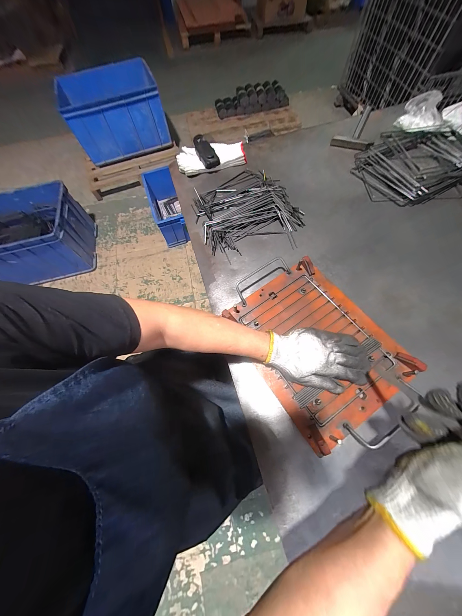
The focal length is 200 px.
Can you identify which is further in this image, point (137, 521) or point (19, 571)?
point (137, 521)

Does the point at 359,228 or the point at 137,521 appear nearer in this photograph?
the point at 137,521

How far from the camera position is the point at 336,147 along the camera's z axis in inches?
25.11

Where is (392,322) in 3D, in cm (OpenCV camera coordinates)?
(32.8, 2.9, 41.4)

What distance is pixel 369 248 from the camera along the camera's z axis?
1.622ft

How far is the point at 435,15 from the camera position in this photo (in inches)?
47.69

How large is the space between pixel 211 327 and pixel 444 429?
289 mm

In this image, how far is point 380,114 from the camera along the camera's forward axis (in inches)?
28.59

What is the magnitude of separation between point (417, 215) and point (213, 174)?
587 millimetres

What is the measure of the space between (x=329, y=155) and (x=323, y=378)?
0.674 metres

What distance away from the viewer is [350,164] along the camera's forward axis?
608 mm

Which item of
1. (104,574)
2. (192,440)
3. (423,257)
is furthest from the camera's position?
(423,257)

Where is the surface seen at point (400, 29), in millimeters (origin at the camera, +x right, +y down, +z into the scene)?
(1148, -1885, 1374)

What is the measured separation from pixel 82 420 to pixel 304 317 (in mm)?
388

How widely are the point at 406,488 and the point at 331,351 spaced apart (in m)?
0.192

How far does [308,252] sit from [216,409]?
0.456 metres

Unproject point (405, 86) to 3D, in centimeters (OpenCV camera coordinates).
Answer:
(124.2, -157.4, 144.7)

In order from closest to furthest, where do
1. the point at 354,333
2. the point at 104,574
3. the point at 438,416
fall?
the point at 104,574, the point at 438,416, the point at 354,333

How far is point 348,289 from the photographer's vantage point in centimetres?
44.9

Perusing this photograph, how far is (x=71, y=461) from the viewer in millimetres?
164

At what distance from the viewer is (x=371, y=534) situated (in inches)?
7.35

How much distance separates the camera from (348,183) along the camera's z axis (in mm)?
582

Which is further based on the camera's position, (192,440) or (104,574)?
(192,440)
